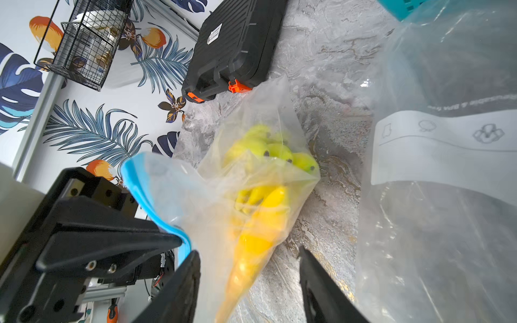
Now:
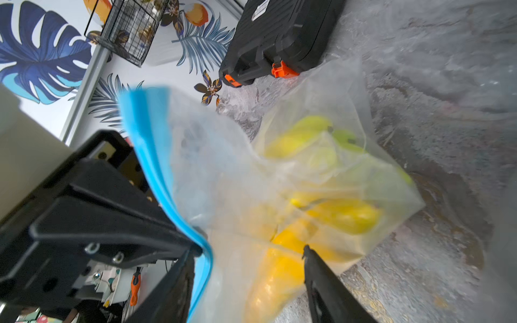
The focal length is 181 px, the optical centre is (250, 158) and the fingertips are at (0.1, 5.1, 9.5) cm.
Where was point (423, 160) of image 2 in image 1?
[336, 146]
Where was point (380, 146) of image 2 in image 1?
[308, 141]
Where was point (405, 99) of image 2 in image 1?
[323, 104]
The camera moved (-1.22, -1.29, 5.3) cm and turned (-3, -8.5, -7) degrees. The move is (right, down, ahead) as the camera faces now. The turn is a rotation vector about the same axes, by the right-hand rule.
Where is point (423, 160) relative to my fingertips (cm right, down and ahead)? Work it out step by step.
Same point in image 1: (336, 146)
Lens distortion: small
Without the rotation = (336, 146) rotated by (3, 8.5, 7) degrees = (374, 148)
Shift in x = 374 - 423 = -49 px
Pixels from centre = 374 - 250 = 124 px
Depth = (focal length × move right - pixels from centre × move ahead) / shift = (181 × (-1.22) - 124 × 5.3) / (-49) = (-220.82 - 657.2) / (-49) = -878.02 / (-49) = 17.9 cm
Right of the camera = (x - centre x) × depth / focal length = (423 - 250) × 17.9 / 181 = 17.1 cm
Down from the camera = (y - centre y) × depth / focal length = (160 - 158) × 17.9 / 181 = 0.2 cm
Offset = (right, down, depth) - fingertips = (17.1, 0.2, 17.9) - (0.1, 5.1, 9.5) = (17.0, -4.9, 8.4) cm
Would the fingertips close on that exact spot? no
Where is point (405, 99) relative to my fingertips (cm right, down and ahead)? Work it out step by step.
Same point in image 1: (323, 104)
Lens distortion: small
Without the rotation = (323, 104) rotated by (3, 8.5, 7) degrees = (365, 101)
Shift in x = 365 - 405 = -40 px
Pixels from centre = 365 - 250 = 115 px
Depth = (focal length × move right - pixels from centre × move ahead) / shift = (181 × (-1.22) - 115 × 5.3) / (-40) = (-220.82 - 609.5) / (-40) = -830.32 / (-40) = 20.8 cm
Right of the camera ≈ 17.8 cm
Down from the camera ≈ -6.3 cm
Offset = (right, down, depth) - fingertips = (17.8, -6.3, 20.8) - (0.1, 5.1, 9.5) = (17.7, -11.4, 11.3) cm
Would the fingertips close on that exact spot? no
